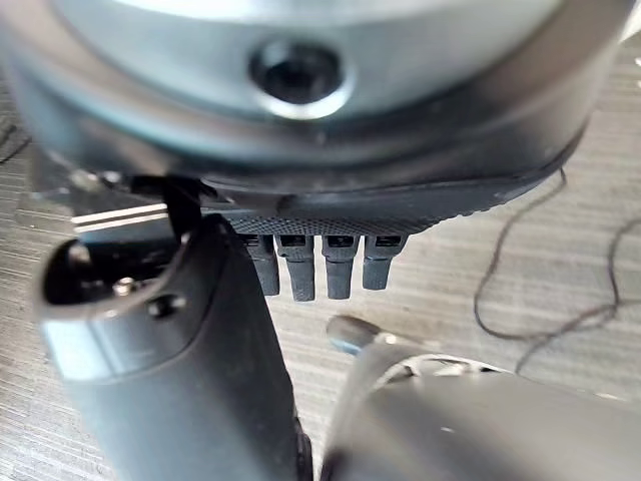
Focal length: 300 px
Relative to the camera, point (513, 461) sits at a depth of 12.3cm.
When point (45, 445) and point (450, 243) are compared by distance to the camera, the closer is point (450, 243).
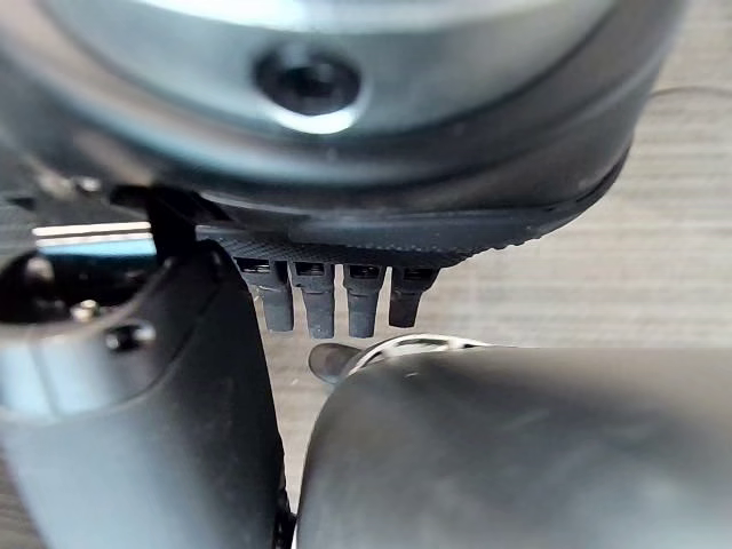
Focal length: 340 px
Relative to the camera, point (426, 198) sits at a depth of 6.1cm.
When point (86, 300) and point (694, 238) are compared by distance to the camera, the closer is point (86, 300).
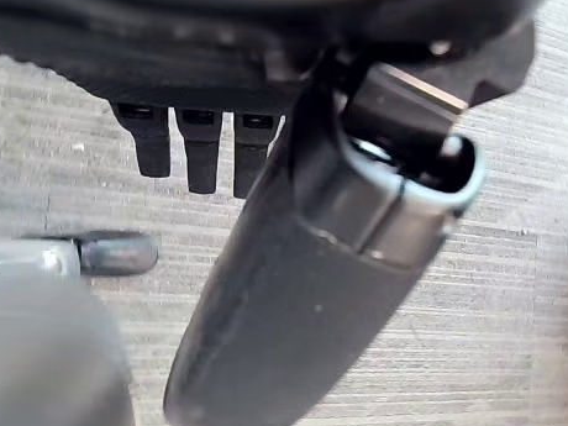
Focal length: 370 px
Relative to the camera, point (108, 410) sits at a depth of 19.1cm.
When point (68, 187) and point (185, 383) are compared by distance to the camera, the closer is point (185, 383).
